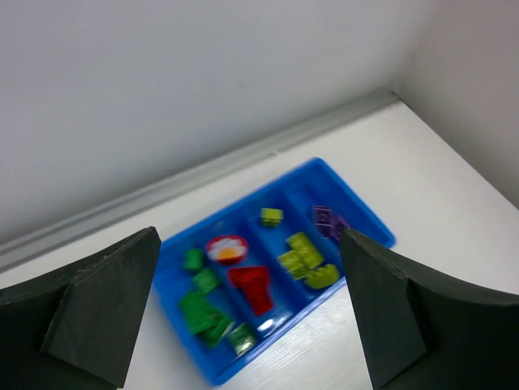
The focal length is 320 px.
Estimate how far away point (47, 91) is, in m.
0.360
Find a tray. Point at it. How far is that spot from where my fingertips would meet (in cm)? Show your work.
Where the fingertips would meet: at (248, 235), depth ~ 14.9 cm
Tray: at (310, 186), depth ~ 59.9 cm
Ahead = object depth - fingertip depth = 59.9 - 14.9 = 45.0 cm
Right of the fingertips ~ 9.8 cm
Down from the fingertips ~ -3.5 cm
Distance = sqrt(ahead**2 + right**2 + down**2) = sqrt(45.0**2 + 9.8**2 + (-3.5)**2) = 46.2 cm
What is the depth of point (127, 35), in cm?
36.3
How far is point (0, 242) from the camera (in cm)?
49.5
